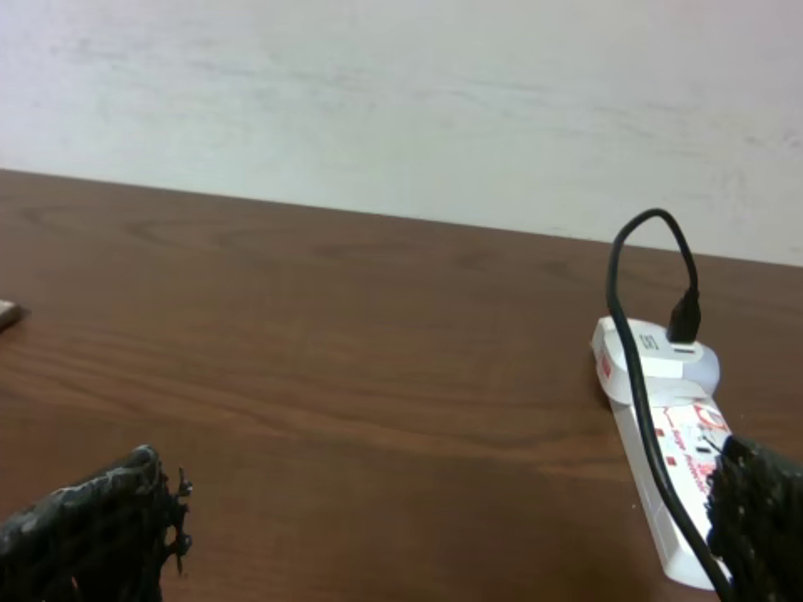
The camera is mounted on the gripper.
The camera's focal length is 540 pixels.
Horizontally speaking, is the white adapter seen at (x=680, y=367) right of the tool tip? Yes.
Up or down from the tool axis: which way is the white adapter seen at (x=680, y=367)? It's down.
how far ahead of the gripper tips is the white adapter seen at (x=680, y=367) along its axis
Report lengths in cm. 21.2 cm ahead.
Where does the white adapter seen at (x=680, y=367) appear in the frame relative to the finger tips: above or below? In the frame, the white adapter seen at (x=680, y=367) is above the finger tips.
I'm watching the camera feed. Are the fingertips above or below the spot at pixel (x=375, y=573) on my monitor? In the picture, the fingertips are above the spot at pixel (x=375, y=573).
